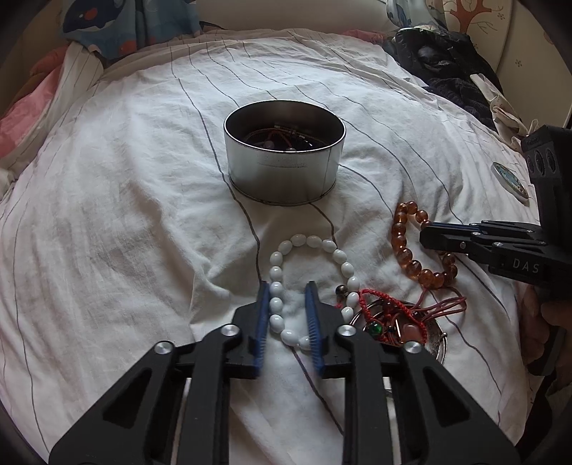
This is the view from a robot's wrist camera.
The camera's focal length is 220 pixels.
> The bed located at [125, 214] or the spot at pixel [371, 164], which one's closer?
The bed located at [125, 214] is the nearer one.
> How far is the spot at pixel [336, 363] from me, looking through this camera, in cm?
I'd say 6 centimetres.
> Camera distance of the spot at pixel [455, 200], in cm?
Close to 19 centimetres.
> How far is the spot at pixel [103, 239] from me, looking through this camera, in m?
Roughly 0.11 metres from the viewpoint.
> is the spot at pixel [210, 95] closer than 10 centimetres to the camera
No
